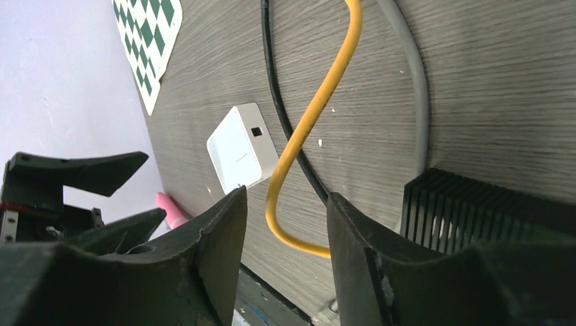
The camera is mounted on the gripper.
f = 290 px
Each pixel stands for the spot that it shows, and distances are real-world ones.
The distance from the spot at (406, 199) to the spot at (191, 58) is 12.8 inches.
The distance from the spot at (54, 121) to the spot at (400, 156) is 29.1 inches.
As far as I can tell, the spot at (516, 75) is 4.6 inches from the camera.
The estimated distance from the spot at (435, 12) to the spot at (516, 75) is 1.8 inches.
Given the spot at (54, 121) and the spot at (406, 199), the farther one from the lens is the spot at (54, 121).
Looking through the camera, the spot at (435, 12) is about 5.3 inches away.
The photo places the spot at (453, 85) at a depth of 5.4 inches.
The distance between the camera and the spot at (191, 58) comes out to 14.4 inches.
